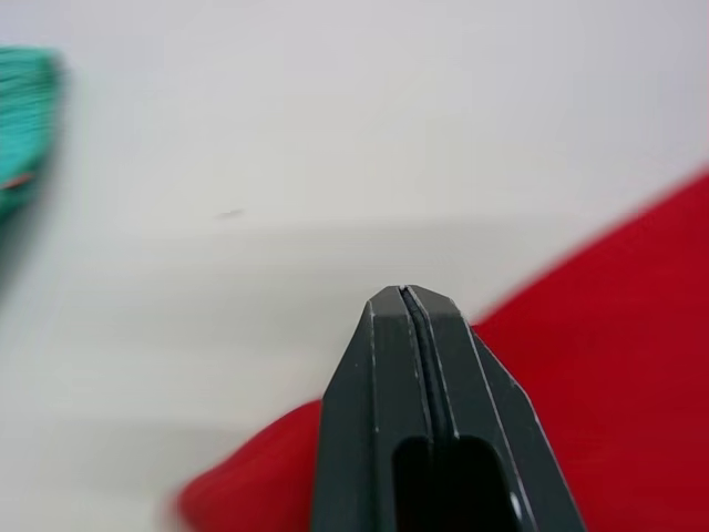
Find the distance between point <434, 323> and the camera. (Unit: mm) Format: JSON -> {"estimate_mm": 71}
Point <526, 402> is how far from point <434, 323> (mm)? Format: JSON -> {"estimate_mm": 18}
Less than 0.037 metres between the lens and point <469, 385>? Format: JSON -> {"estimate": false}
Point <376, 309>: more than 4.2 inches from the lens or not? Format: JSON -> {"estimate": false}
